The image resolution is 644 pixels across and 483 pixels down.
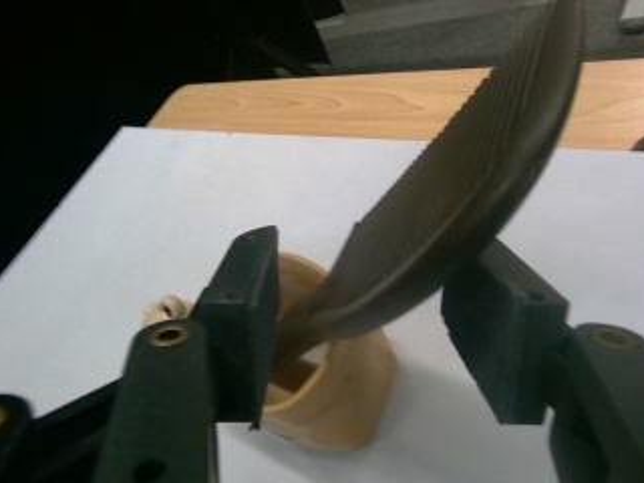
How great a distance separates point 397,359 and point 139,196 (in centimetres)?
32.0

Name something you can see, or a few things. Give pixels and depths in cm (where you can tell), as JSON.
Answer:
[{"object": "dark brown ridged feather", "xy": [461, 190]}, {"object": "pale tan wooden holder", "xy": [341, 387], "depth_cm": 16.9}]

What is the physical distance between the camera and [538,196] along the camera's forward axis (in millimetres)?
244

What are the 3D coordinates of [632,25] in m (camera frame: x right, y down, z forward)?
(0.795, -0.554, 1.106)

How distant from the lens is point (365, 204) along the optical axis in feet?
0.979

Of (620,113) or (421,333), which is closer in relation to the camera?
(421,333)

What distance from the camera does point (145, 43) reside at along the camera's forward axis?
3.772 ft

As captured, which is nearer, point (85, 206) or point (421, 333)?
point (421, 333)

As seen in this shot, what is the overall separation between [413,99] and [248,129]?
0.176m

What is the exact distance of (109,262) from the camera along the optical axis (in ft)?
1.291

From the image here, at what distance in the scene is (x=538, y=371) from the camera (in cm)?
7.4

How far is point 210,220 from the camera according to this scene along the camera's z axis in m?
0.364

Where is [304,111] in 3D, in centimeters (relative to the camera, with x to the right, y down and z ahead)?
(-1.7, -12.7, 42.9)

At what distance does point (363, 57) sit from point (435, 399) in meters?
1.587

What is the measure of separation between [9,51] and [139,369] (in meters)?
1.126

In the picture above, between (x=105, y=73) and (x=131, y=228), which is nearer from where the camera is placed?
(x=131, y=228)

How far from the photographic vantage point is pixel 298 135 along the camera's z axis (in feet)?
1.234

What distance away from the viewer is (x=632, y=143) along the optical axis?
0.258 metres
